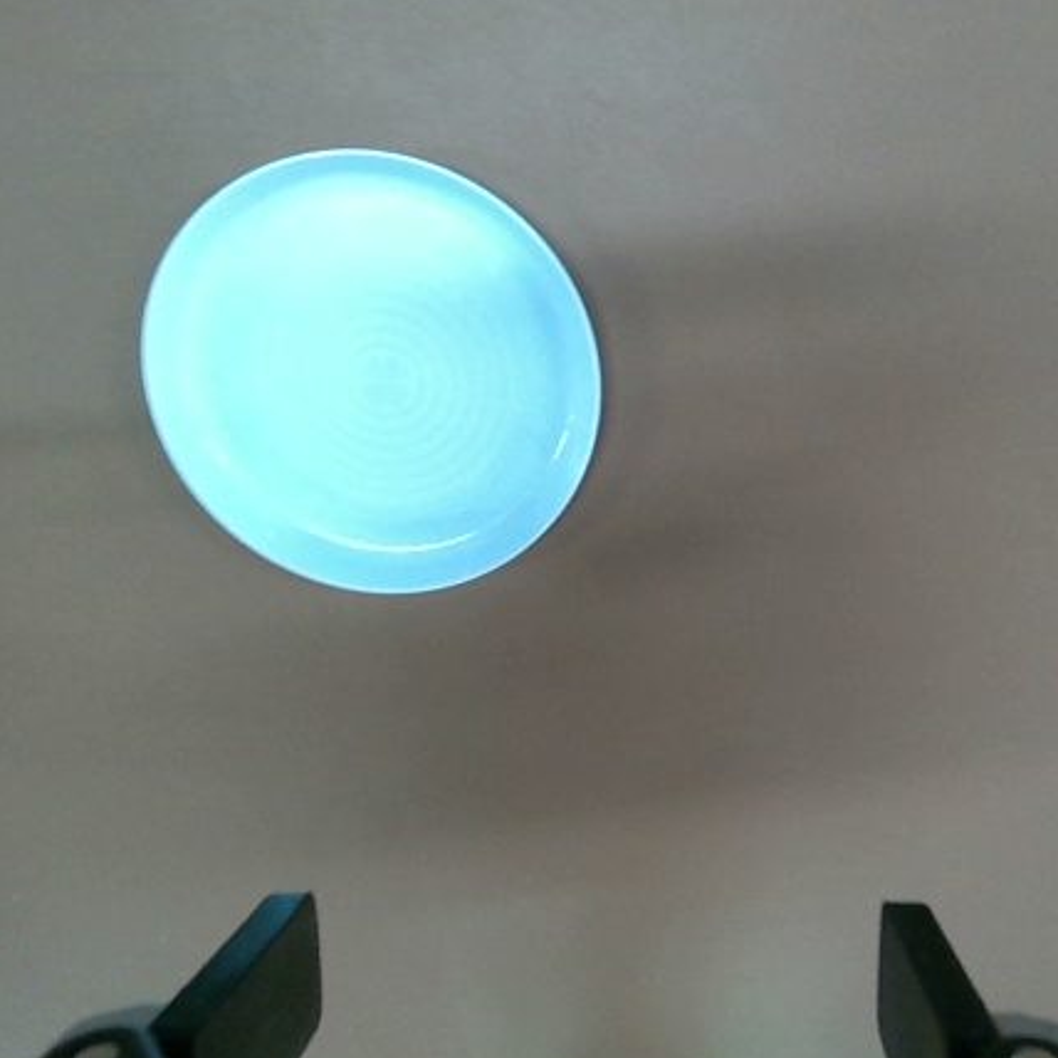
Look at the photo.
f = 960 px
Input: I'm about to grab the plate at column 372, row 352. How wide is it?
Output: 18.6 centimetres
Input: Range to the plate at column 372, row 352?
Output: 40.6 centimetres
